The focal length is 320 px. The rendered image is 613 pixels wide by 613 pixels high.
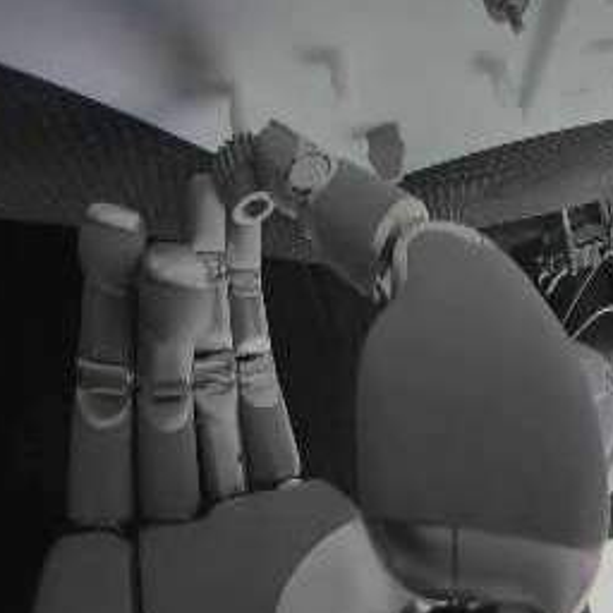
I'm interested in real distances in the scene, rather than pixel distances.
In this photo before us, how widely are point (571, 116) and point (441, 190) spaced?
0.482 ft

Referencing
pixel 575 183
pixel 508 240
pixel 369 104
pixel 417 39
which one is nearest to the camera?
pixel 417 39

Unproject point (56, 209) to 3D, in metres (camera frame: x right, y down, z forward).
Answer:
(-0.165, -0.051, 0.170)

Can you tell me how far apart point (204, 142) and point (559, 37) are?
0.160 m

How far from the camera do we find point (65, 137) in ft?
0.371

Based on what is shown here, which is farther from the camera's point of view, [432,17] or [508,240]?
[508,240]

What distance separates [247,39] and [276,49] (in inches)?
0.45

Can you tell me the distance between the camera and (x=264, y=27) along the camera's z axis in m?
0.088

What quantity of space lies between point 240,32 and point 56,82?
6.6 centimetres

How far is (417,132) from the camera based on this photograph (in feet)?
0.572

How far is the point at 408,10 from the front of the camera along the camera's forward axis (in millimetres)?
88

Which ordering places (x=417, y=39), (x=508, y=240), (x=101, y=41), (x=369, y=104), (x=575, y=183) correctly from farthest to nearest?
(x=508, y=240) → (x=575, y=183) → (x=369, y=104) → (x=417, y=39) → (x=101, y=41)

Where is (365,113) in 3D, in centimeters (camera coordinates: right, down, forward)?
(2.9, -7.7, 14.8)

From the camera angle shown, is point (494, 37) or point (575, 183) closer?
point (494, 37)

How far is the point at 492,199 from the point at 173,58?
1.283 feet

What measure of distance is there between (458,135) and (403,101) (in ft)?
0.211

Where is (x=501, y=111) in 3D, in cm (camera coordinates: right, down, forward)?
(11.5, -9.1, 15.6)

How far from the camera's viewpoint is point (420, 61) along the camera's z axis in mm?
114

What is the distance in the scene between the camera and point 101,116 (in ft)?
0.360

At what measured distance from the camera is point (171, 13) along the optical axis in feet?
0.242

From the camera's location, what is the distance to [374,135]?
0.527 feet

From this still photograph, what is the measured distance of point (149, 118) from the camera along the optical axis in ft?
0.379

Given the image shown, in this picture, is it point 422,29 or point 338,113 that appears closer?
point 422,29
